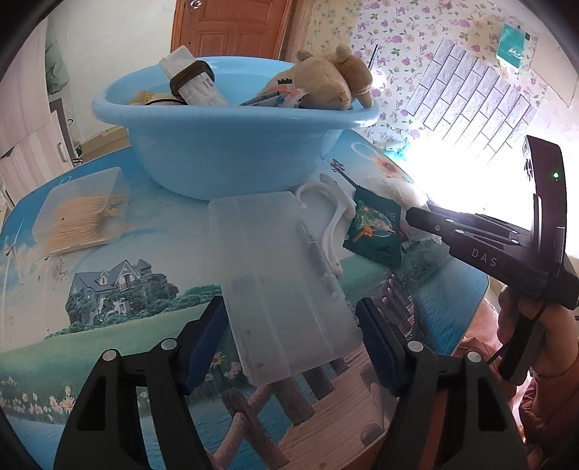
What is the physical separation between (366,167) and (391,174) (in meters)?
0.041

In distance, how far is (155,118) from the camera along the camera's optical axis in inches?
2.81

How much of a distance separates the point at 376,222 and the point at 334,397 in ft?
0.474

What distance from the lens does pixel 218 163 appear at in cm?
11.9

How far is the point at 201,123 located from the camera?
0.077 meters

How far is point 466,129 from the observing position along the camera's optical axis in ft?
2.626

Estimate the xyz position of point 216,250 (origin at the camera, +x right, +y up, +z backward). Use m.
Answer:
(-0.039, -0.004, -0.113)

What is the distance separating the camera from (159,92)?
17.3 centimetres

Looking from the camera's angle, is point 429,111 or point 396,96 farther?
point 396,96

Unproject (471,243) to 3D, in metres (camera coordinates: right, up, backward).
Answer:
(0.116, -0.001, -0.108)

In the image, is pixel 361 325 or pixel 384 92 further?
pixel 384 92

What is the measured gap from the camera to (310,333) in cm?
9.5

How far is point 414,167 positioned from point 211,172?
1323mm

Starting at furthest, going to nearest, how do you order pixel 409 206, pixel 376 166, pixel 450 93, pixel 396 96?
pixel 396 96
pixel 450 93
pixel 376 166
pixel 409 206

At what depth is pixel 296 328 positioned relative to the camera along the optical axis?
0.313 ft

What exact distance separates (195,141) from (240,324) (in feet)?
0.303

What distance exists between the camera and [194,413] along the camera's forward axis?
0.269ft

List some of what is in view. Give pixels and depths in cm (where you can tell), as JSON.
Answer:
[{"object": "plush toy", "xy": [333, 80], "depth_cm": 9.4}, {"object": "blue basin", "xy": [224, 145], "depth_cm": 10.3}, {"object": "clear plastic case", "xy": [282, 282]}]
